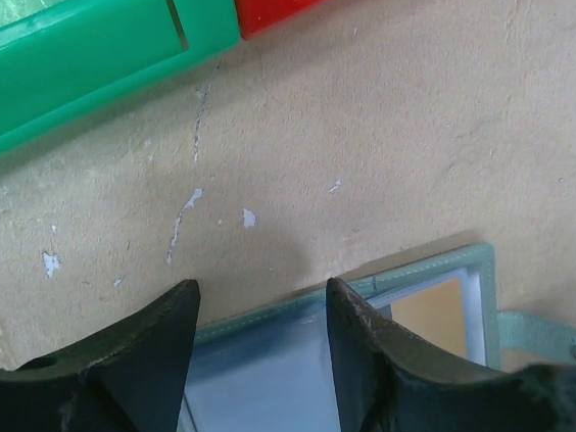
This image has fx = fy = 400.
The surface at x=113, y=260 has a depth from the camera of 0.141 m.
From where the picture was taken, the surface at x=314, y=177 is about 0.157 m away.
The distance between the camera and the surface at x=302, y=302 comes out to 0.164 m.
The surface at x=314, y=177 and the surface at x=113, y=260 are 0.081 m apart.
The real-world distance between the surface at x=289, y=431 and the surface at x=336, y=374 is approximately 0.069 m.
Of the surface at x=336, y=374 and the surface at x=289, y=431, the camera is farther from the surface at x=289, y=431.
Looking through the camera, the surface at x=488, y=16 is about 0.165 m away.
